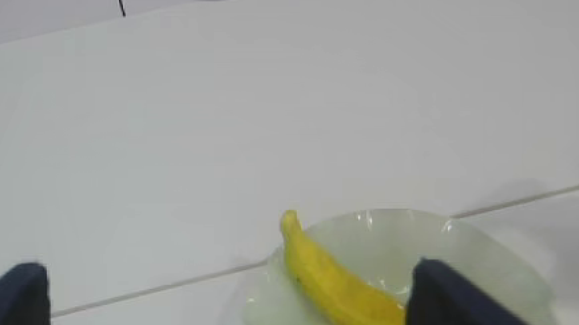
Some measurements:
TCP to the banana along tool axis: 326 millimeters
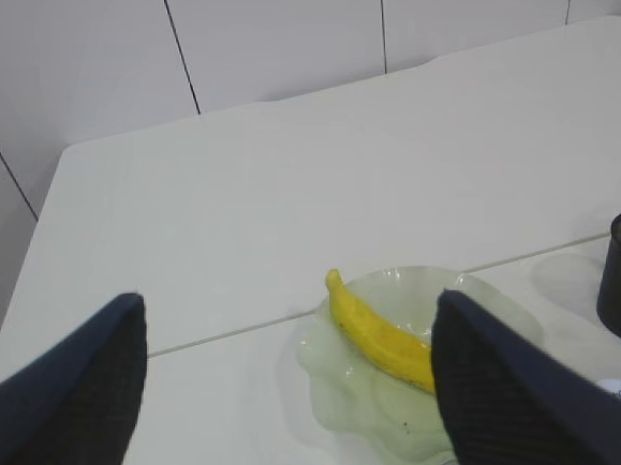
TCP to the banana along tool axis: 316 millimeters
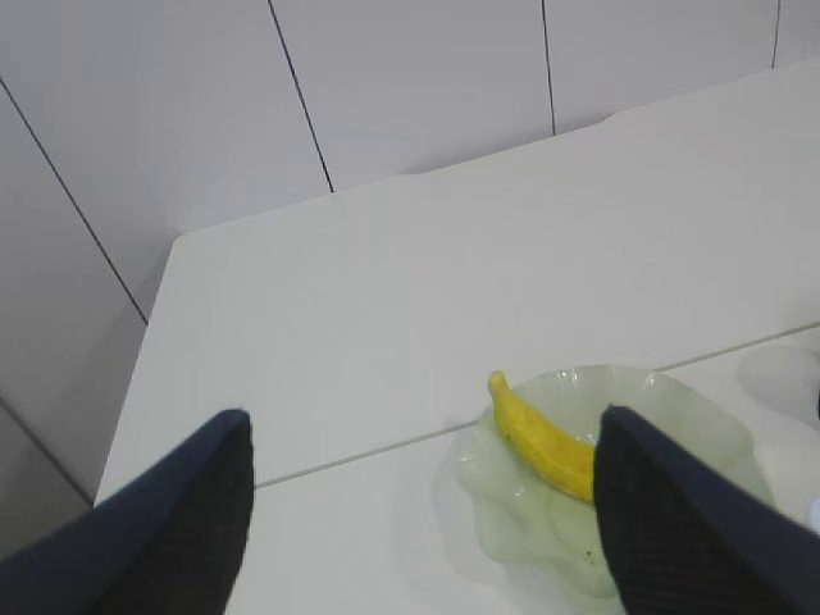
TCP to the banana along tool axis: 325 millimeters
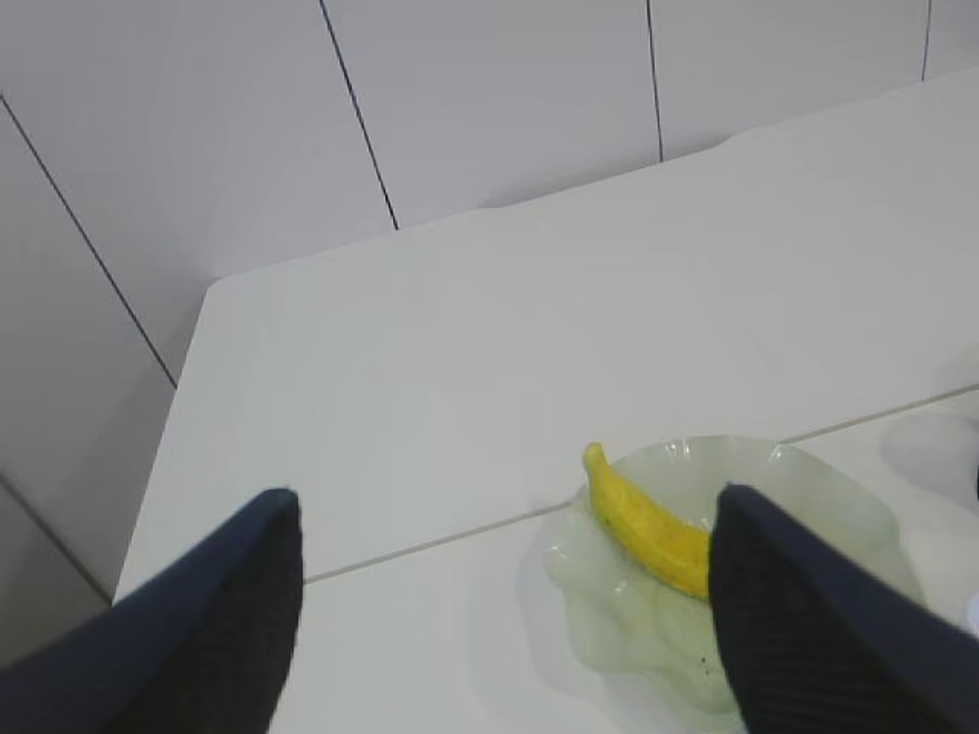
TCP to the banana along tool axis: 324 millimeters
